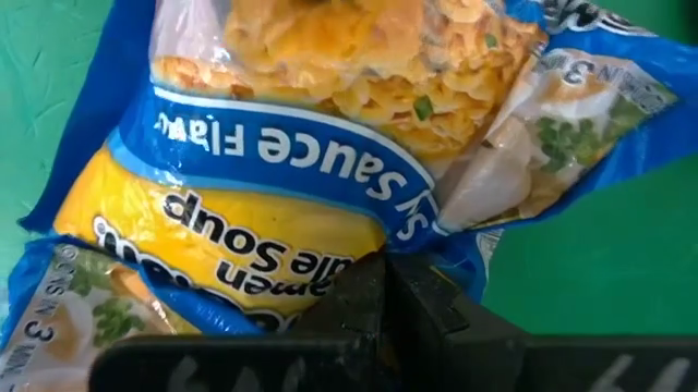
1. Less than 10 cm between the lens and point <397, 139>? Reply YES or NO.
YES
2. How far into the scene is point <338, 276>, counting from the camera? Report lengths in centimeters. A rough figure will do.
9
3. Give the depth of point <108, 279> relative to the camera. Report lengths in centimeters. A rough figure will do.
8
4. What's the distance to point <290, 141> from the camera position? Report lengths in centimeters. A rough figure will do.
7
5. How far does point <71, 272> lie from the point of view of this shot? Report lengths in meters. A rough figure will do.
0.08
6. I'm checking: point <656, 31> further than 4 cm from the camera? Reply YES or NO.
YES
